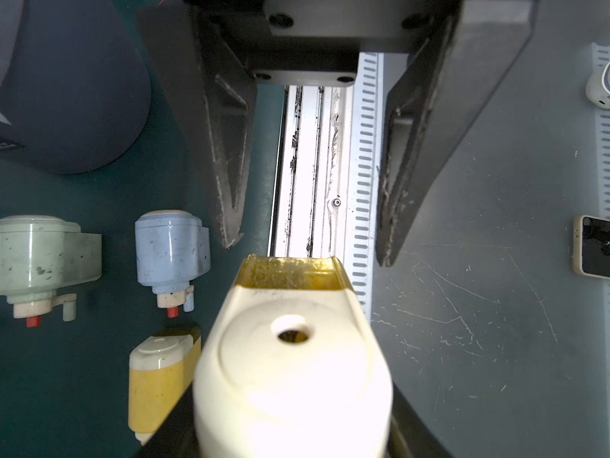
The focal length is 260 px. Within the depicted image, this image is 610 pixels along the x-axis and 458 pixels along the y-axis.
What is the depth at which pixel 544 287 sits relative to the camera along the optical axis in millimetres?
370

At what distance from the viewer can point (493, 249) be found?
0.363m

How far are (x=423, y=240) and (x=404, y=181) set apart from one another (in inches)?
11.47

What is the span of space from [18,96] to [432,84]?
24.9cm

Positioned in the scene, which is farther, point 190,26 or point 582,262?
point 582,262

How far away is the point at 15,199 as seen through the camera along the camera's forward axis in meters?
0.279

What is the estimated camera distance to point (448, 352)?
34.3 centimetres

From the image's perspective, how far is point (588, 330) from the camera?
376 millimetres

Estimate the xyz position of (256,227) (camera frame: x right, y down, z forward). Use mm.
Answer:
(-63, -3, 322)

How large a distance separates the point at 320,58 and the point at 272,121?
9.40 inches

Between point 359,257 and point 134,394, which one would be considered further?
point 359,257

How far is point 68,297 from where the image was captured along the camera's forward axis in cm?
25.9

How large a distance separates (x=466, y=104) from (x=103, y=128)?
1.015 ft

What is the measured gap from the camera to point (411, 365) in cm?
33.5

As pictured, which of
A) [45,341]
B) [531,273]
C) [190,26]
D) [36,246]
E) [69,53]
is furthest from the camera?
[531,273]

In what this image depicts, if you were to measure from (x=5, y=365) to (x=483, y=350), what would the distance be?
567 mm

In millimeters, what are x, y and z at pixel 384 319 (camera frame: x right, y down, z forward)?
(99, 106, 334)

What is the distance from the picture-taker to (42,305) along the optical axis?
0.721ft

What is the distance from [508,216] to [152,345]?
458 millimetres

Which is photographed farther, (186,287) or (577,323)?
(577,323)

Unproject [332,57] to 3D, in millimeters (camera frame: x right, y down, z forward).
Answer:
(12, -70, 110)

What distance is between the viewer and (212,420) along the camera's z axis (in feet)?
0.173

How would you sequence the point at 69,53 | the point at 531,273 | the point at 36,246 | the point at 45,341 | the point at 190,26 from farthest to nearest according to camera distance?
the point at 531,273
the point at 45,341
the point at 36,246
the point at 69,53
the point at 190,26
